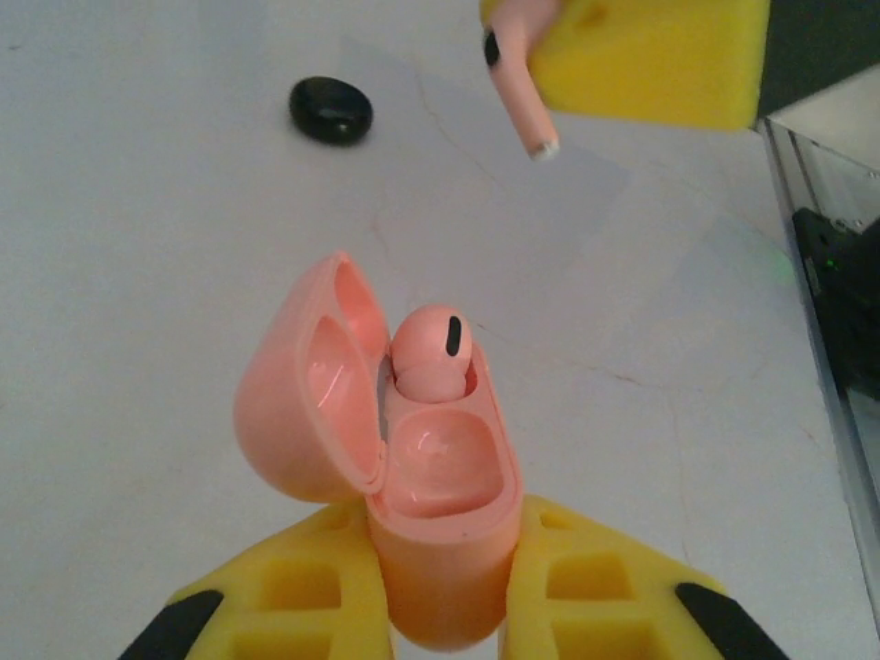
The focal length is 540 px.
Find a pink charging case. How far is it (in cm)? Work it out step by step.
Location: (437, 481)
Edges: (280, 310), (509, 567)
Size in the image = √((509 - 280)² + (567 - 310)²) = 344 px
Physical size ≈ 4.7 cm
Distance = focal length × physical size / size in the image = 540 × 4.7 / 344 = 7.4 cm
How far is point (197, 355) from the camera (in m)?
0.200
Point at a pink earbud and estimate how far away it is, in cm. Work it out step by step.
Location: (432, 344)
Edges: (391, 354), (470, 354)
Size in the image = 470 - 391 = 79 px
Physical size ≈ 1.4 cm
Distance = focal length × physical size / size in the image = 540 × 1.4 / 79 = 9.6 cm
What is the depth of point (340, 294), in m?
0.096
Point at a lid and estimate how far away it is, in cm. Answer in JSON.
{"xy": [307, 402], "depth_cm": 6.0}
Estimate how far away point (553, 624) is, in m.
0.057
